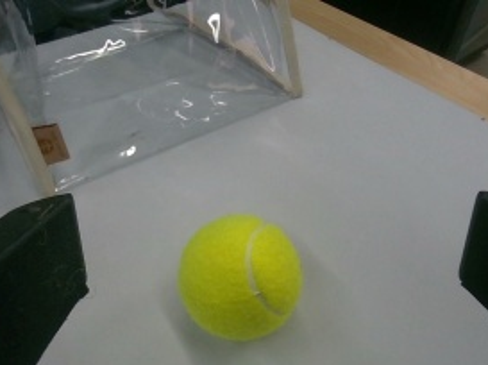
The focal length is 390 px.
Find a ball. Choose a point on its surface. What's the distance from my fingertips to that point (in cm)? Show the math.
Where the fingertips would meet: pixel (274, 244), depth ≈ 11.2 cm
Ball: pixel (240, 274), depth ≈ 18.0 cm
Ahead = object depth - fingertip depth = 18.0 - 11.2 = 6.8 cm
Right of the fingertips ≈ -1.0 cm
Down from the fingertips ≈ 1.9 cm
Distance = √(ahead² + right² + down²) = √(6.8² + (-1.0)² + 1.9²) = 7.1 cm
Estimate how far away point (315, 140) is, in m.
0.33
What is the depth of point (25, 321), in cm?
6.7
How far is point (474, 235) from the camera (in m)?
0.09
